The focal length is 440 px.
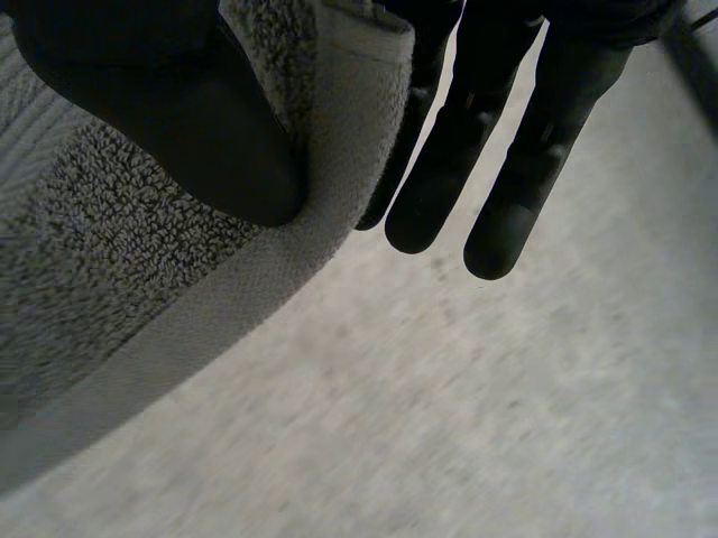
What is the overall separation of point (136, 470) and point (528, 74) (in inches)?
35.26

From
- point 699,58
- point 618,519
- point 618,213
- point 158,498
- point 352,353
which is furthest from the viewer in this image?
point 699,58

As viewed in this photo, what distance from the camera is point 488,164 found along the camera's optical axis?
76.3 cm

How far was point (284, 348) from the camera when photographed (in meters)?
0.552

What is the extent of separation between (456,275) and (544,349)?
20.4cm

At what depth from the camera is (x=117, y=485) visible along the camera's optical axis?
452mm

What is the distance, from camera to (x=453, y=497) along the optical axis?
0.605 meters

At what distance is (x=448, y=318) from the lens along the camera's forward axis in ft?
2.169

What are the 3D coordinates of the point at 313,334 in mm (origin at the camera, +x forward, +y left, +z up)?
(572, 54, -89)

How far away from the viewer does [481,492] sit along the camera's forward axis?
2.048 ft

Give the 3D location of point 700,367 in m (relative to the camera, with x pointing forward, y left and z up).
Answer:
(0.886, -0.699, -0.206)

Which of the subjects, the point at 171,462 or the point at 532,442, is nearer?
the point at 171,462

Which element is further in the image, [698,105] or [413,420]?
[698,105]

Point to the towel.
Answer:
(113,270)

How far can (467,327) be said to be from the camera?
672mm

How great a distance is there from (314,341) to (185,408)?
170 millimetres

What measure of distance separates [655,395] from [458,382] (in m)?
0.449

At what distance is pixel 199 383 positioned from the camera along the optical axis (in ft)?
1.652
